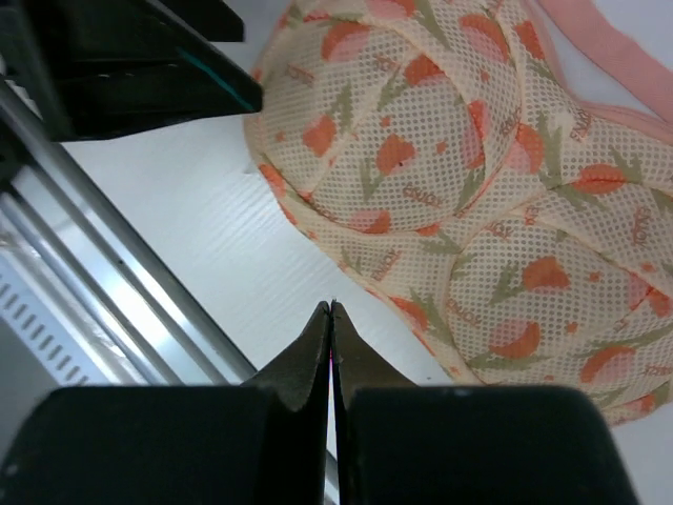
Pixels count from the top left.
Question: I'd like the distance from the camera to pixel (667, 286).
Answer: 0.202 meters, roughly.

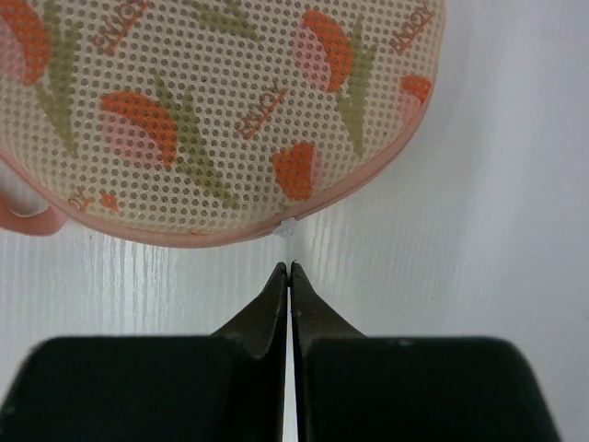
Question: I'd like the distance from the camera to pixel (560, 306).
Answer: 0.200 meters, roughly.

